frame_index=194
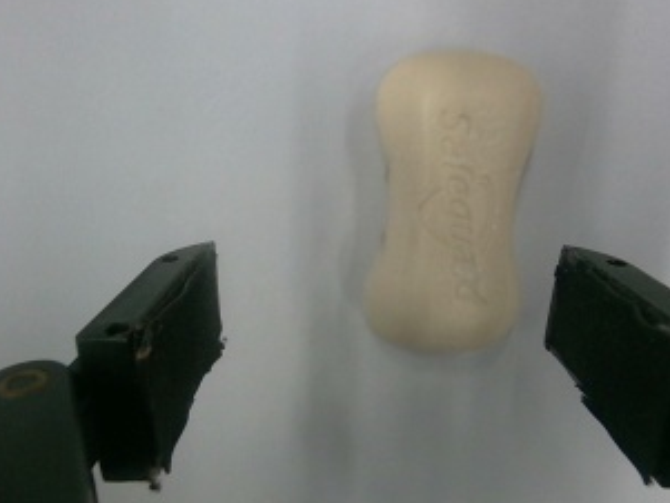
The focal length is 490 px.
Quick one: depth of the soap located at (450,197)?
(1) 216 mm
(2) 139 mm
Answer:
(2)
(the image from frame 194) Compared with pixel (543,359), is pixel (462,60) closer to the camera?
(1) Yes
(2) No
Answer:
(1)
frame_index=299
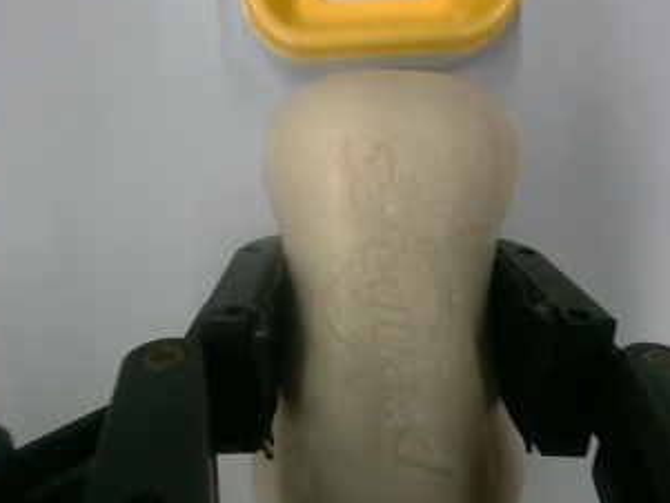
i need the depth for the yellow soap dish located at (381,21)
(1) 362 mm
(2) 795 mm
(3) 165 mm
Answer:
(3)
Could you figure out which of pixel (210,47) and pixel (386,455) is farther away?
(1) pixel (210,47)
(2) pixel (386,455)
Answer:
(1)
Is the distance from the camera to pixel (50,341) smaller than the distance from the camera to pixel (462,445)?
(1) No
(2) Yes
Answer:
(1)
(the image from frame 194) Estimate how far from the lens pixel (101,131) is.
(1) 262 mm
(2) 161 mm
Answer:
(2)
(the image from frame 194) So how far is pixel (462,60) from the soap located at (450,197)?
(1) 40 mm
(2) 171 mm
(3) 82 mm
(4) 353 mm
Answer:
(1)
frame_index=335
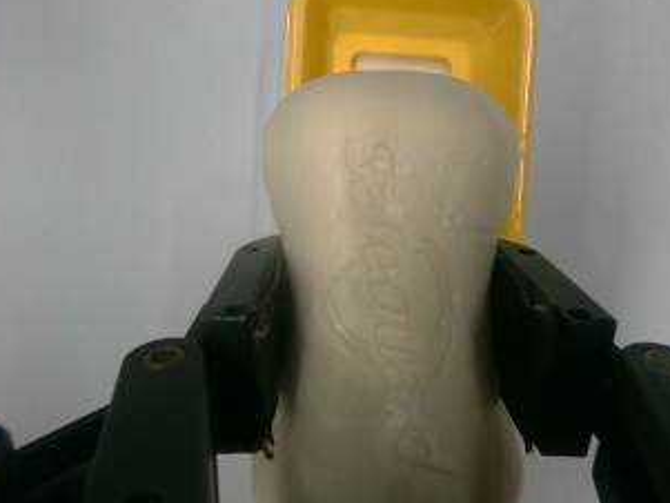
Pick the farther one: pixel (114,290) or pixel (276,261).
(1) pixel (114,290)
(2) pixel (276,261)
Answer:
(1)
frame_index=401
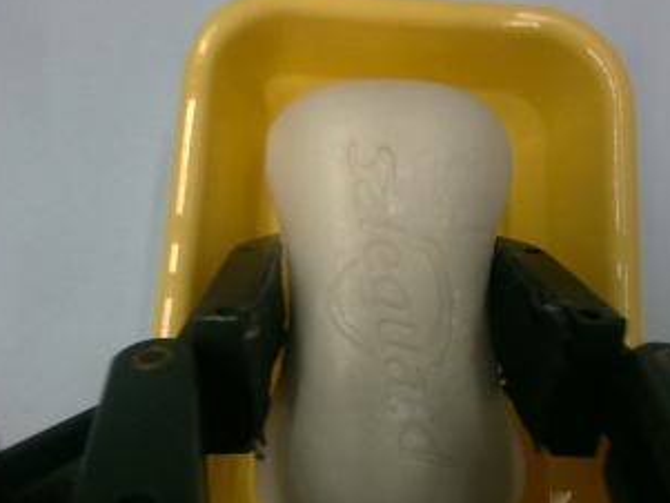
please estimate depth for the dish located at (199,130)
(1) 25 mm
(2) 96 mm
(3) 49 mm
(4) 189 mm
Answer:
(2)
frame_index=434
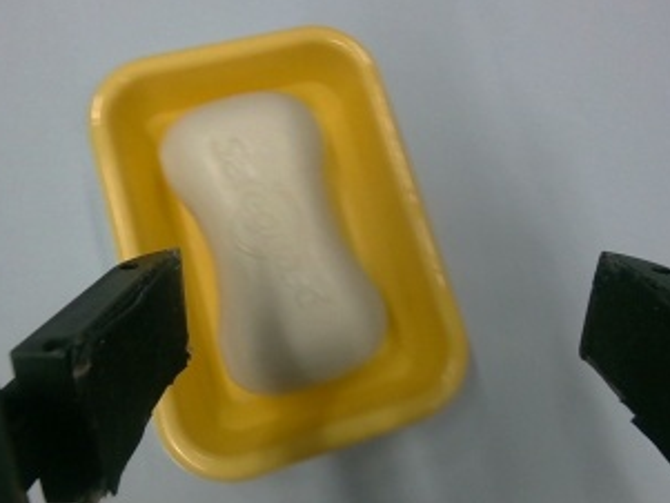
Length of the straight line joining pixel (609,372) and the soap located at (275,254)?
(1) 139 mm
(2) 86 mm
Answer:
(2)
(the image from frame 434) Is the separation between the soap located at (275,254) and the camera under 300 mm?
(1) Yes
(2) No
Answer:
(1)
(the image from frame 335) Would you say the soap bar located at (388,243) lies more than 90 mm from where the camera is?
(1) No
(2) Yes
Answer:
(1)
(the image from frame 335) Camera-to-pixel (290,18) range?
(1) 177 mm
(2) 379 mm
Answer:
(1)
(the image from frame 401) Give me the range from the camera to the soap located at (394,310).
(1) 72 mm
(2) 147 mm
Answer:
(1)
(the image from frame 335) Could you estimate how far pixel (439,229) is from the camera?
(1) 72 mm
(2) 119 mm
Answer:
(1)
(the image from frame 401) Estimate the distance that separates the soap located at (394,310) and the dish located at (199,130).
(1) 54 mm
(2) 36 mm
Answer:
(1)
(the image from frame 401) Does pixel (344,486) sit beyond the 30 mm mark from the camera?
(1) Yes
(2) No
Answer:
(1)
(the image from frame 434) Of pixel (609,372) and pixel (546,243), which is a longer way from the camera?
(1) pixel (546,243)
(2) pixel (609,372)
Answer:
(1)
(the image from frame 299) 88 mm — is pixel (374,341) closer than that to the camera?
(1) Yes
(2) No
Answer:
(1)
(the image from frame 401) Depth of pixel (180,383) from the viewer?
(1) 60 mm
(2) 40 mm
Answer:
(1)
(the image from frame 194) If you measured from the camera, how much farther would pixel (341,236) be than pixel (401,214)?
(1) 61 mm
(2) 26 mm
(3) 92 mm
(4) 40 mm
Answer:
(2)
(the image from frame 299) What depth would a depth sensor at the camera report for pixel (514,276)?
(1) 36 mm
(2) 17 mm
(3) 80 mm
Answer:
(3)
